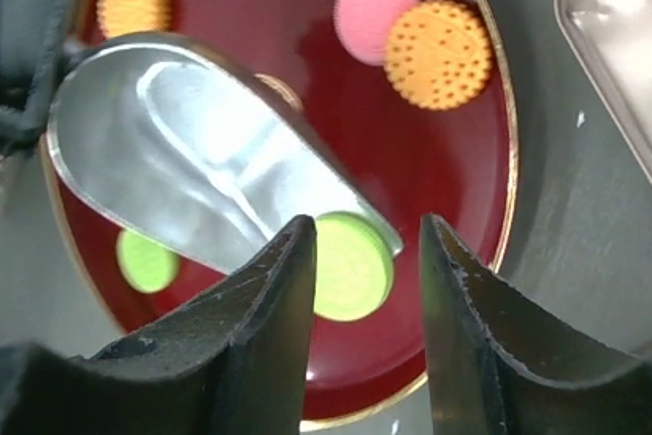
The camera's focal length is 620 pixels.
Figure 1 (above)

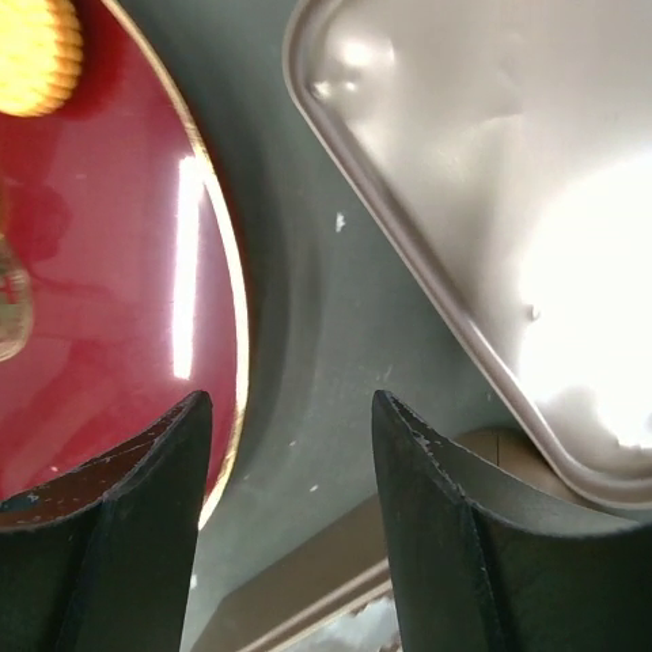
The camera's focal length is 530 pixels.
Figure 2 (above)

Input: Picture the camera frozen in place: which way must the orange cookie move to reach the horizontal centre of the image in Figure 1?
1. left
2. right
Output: 1.
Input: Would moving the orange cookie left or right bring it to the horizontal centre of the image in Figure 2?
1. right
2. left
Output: 1.
